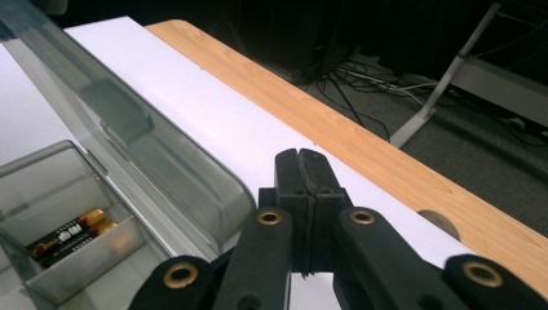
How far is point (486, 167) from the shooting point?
1.371 meters

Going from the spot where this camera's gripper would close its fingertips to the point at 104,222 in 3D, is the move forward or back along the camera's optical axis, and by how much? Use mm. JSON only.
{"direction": "forward", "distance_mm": 105}

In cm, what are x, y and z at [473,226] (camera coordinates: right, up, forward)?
(21.4, -7.7, 29.8)

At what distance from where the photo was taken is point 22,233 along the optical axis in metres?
0.187

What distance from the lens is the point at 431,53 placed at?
1731mm

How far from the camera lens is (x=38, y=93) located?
318 millimetres

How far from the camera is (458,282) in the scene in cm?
5.3

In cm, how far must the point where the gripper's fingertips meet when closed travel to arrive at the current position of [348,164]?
24.0

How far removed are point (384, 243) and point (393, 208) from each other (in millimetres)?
237

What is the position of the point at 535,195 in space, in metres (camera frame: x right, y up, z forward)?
(1.207, -0.188, 1.286)

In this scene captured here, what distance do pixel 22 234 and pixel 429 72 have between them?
208.6 cm

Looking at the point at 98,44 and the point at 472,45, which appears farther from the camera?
the point at 472,45

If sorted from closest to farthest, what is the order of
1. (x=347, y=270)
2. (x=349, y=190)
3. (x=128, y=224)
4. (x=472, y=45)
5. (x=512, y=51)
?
(x=347, y=270)
(x=128, y=224)
(x=349, y=190)
(x=472, y=45)
(x=512, y=51)

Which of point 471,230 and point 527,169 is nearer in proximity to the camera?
point 471,230

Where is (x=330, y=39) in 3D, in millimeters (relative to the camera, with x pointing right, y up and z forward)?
(284, 580, 1407)

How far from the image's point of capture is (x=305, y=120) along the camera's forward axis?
0.383m

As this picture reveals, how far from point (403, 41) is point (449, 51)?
264mm

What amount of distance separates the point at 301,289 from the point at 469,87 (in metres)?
1.527

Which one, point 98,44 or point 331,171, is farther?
point 98,44

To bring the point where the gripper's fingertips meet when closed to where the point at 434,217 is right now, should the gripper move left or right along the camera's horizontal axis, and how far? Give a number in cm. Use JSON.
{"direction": "right", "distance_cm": 16.4}

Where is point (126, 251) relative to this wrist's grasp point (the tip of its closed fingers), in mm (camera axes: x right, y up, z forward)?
(-116, -63, 90)

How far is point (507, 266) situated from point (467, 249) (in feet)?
0.185

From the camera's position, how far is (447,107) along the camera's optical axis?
1691 millimetres

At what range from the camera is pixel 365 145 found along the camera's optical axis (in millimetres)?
364

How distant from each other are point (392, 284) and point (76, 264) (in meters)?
0.195

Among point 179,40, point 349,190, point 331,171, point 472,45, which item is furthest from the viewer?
point 472,45

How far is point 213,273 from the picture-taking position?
0.195 ft
